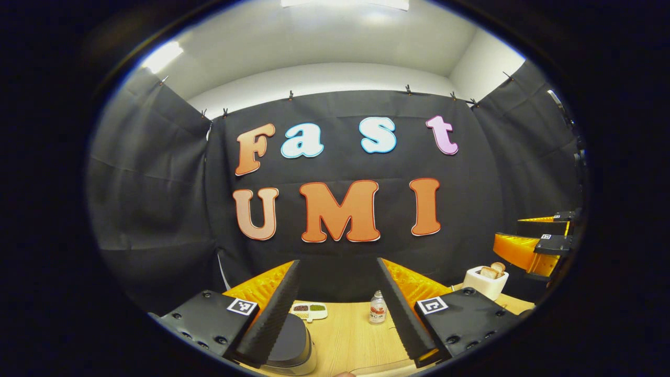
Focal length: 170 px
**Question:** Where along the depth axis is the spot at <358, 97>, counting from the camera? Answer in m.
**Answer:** 0.876

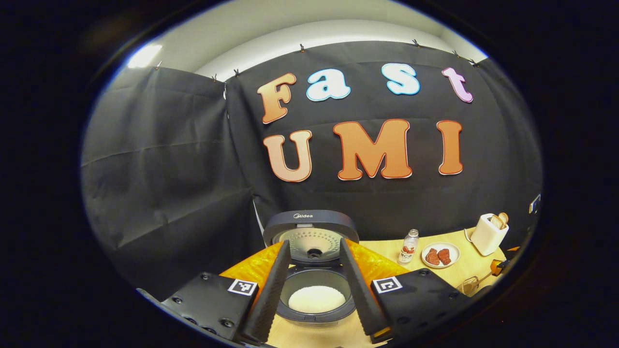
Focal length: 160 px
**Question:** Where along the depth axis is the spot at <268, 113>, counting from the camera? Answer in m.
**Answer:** 0.908

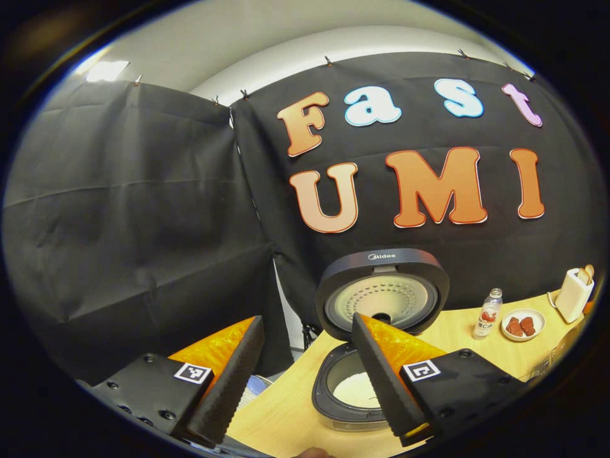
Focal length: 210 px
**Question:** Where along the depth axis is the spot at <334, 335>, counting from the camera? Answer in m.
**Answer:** 0.390

